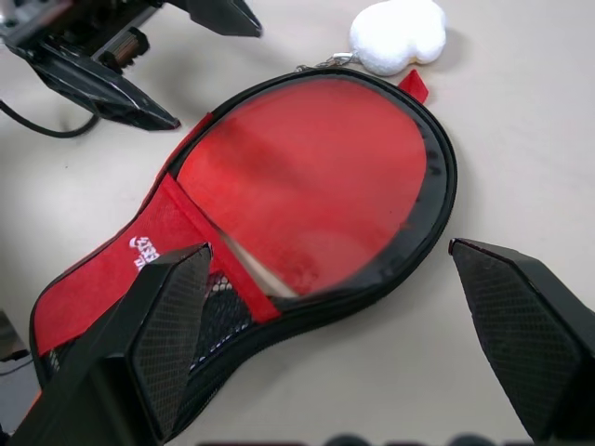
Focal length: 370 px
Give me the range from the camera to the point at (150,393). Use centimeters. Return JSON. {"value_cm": 6.4}
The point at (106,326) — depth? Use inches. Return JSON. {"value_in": 2.5}
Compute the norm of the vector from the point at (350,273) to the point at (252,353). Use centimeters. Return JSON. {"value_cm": 6.5}
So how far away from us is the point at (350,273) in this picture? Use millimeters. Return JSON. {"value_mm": 195}
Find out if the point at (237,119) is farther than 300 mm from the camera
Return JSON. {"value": false}
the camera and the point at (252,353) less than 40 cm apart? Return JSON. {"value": true}
